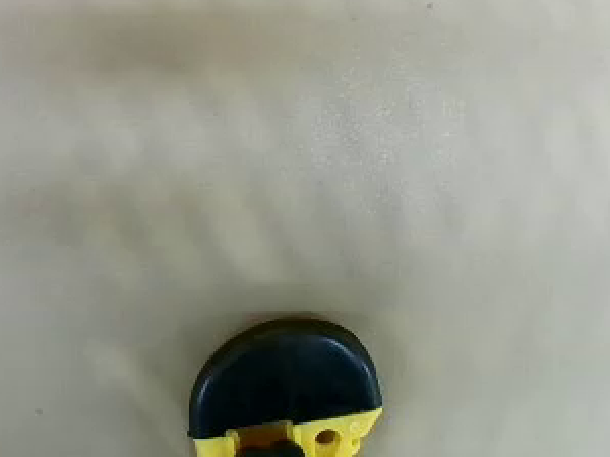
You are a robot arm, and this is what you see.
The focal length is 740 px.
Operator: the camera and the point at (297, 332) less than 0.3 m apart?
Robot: yes
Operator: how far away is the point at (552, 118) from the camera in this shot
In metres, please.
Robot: around 0.139 m
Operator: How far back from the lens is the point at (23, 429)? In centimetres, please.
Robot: around 13.8 cm
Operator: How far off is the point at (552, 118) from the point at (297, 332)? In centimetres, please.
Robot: around 6.5 cm
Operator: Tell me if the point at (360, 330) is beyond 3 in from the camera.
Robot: yes
